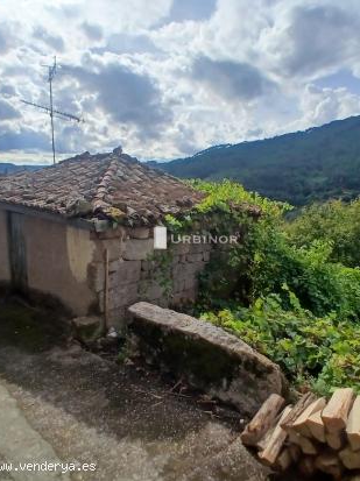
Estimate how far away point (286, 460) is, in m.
2.736
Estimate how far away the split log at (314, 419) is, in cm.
257.2
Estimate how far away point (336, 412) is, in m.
2.566
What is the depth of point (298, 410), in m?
2.889
